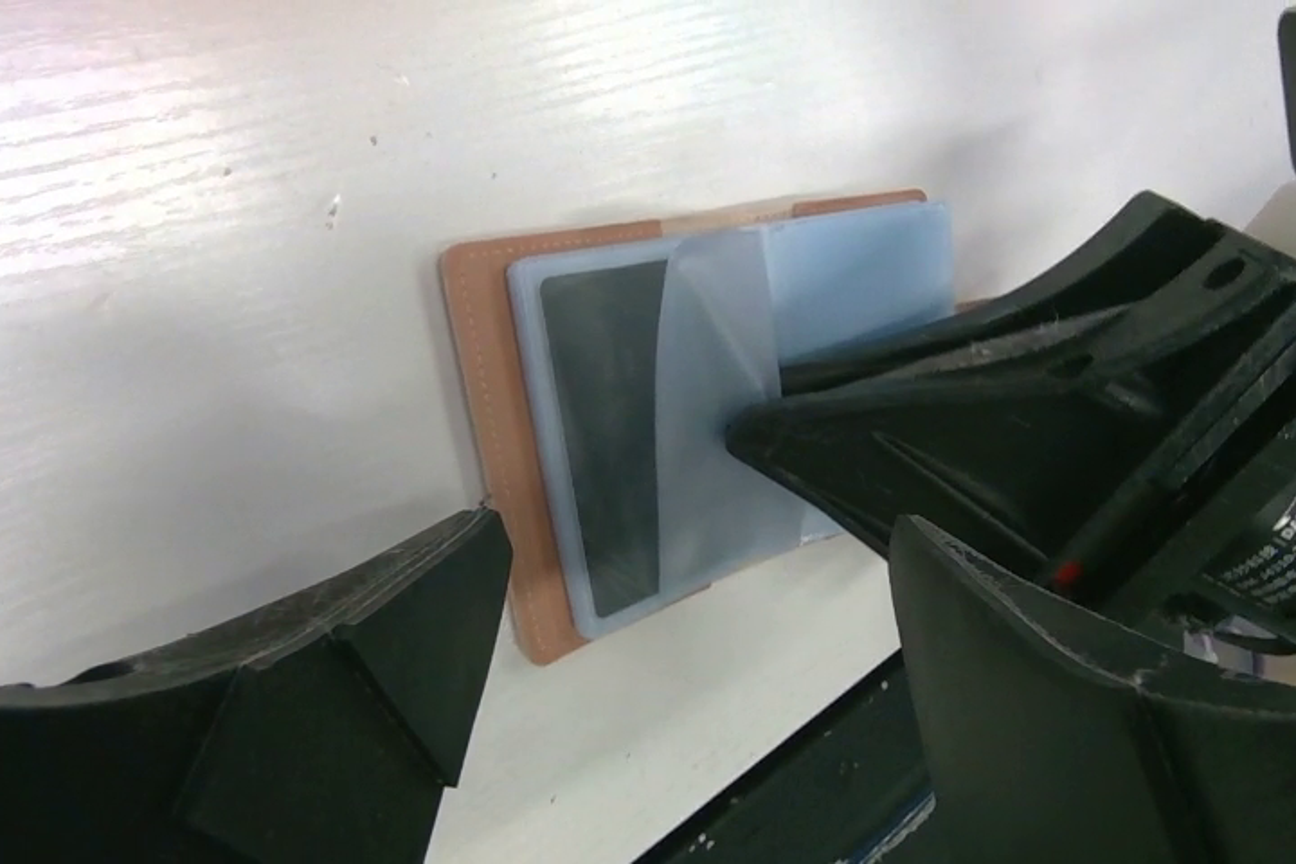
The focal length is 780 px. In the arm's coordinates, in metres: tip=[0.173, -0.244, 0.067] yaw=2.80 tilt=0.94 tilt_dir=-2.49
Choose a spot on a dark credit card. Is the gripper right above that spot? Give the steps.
Dark credit card: pixel (605, 414)
Going straight down, the gripper lands at: (581, 485)
Offset right in the picture: about 0.008 m
Offset up in the picture: about 0.017 m
Picture right, in the arm's axes = (cos(yaw), sin(yaw)) = (cos(2.80), sin(2.80)) = (-0.942, 0.335)
Picture up, in the arm's axes = (-sin(yaw), cos(yaw)) = (-0.335, -0.942)
Move = offset right * picture right + offset up * picture up = 0.008 * (-0.942, 0.335) + 0.017 * (-0.335, -0.942) = (-0.013, -0.013) m
Target = tip + move = (0.173, -0.244) + (-0.013, -0.013) = (0.160, -0.257) m
Distance to move = sqrt((-0.013)^2 + (-0.013)^2) = 0.018 m
Lined up (within 0.02 m)? 0.018 < 0.02, so yes
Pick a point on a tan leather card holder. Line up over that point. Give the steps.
Tan leather card holder: pixel (481, 359)
Going straight down, the gripper lands at: (581, 485)
Offset right in the picture: about -0.021 m
Offset up in the picture: about 0.031 m
Picture right, in the arm's axes = (cos(yaw), sin(yaw)) = (cos(2.80), sin(2.80)) = (-0.942, 0.335)
Picture up, in the arm's axes = (-sin(yaw), cos(yaw)) = (-0.335, -0.942)
Move = offset right * picture right + offset up * picture up = -0.021 * (-0.942, 0.335) + 0.031 * (-0.335, -0.942) = (0.009, -0.036) m
Target = tip + move = (0.173, -0.244) + (0.009, -0.036) = (0.182, -0.280) m
Distance to move = sqrt(0.009^2 + (-0.036)^2) = 0.037 m
Lined up to begin with (within 0.02 m)? 0.037 >= 0.02, so no
